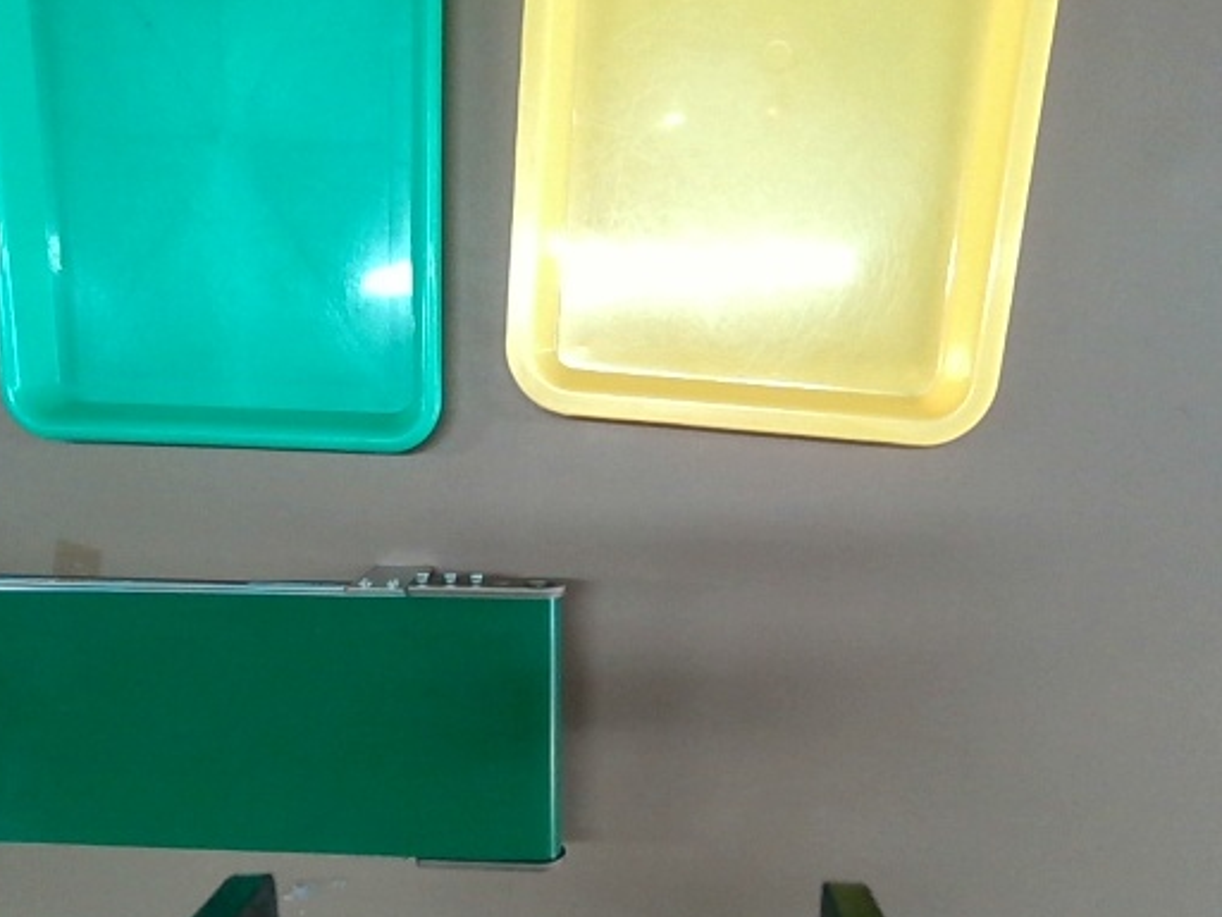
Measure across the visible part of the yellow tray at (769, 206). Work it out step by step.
Real span ~ 26.5 cm
Edges: (515, 191), (1023, 219)
Span in the image = sqrt((1023 - 515)**2 + (219 - 191)**2) = 509 px
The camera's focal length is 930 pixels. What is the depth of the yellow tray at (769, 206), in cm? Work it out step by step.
Distance = focal length * real span / span in the image = 930 * 26.5 / 509 = 48.4 cm
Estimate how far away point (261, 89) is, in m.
0.50
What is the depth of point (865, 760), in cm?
56.5
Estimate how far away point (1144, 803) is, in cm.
56.3
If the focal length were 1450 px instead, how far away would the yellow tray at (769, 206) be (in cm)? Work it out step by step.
Distance = focal length * real span / span in the image = 1450 * 26.5 / 509 = 75.5 cm
